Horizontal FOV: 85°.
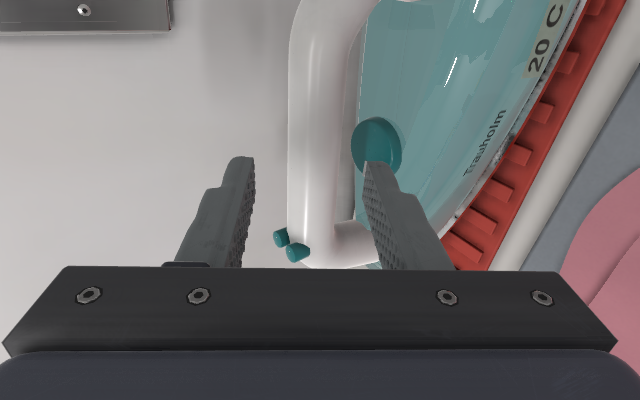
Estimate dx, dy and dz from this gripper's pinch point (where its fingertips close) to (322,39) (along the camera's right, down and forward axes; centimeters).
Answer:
(0.6, -5.9, -1.2)

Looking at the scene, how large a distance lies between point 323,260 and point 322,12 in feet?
0.481

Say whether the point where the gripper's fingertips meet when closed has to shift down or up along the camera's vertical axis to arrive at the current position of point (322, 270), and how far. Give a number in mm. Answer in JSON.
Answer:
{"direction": "down", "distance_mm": 26}

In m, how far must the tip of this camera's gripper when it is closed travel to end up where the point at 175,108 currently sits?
0.134

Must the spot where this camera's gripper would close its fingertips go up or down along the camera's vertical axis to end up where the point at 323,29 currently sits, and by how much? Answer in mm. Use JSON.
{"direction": "up", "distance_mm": 62}

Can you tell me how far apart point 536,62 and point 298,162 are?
0.135 metres

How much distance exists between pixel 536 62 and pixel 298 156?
0.440ft

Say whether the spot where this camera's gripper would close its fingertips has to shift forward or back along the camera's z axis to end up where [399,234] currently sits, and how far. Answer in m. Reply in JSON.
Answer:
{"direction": "back", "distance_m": 0.050}

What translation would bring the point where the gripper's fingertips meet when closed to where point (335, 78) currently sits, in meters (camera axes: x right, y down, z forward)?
(0.012, -0.046, 0.000)

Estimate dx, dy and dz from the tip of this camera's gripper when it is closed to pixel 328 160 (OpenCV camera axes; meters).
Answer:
(0.009, -0.011, 0.025)

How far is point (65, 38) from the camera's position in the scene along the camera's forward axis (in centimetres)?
18.9

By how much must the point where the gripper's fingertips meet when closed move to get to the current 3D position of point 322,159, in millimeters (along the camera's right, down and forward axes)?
(6, -11, 22)

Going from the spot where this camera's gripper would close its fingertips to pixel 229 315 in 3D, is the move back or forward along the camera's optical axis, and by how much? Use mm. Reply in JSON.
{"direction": "back", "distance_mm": 98}

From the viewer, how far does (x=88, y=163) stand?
22.7 centimetres

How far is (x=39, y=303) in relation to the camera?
66 mm

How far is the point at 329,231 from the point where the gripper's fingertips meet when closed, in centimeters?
6.6

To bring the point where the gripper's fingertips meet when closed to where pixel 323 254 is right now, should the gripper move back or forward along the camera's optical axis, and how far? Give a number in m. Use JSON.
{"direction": "forward", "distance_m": 0.066}

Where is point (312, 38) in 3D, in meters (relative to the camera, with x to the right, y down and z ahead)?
(-0.003, -0.070, 0.152)

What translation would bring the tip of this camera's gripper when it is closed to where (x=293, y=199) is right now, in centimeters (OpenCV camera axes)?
(-1.1, 1.0, 4.2)

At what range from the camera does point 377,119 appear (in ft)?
0.722
